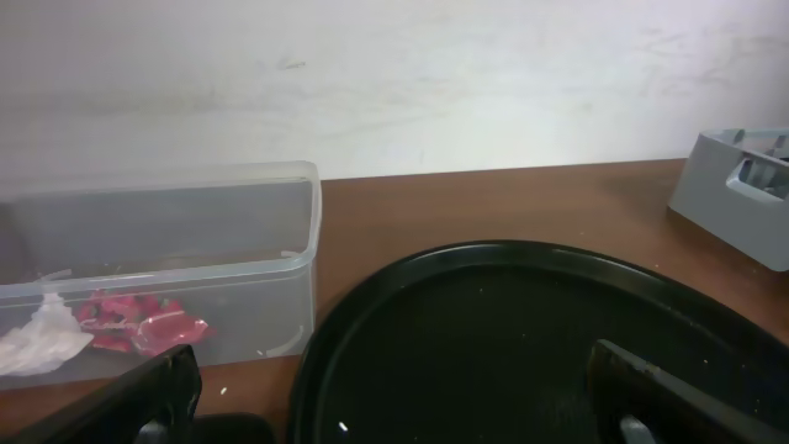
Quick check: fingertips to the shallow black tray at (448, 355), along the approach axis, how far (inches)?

Close to 6.5 in.

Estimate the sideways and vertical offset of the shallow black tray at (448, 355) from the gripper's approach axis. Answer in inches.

You'd move 1.6 in right and 6.3 in down.

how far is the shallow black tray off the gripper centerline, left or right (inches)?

Looks like 1.6 in right.

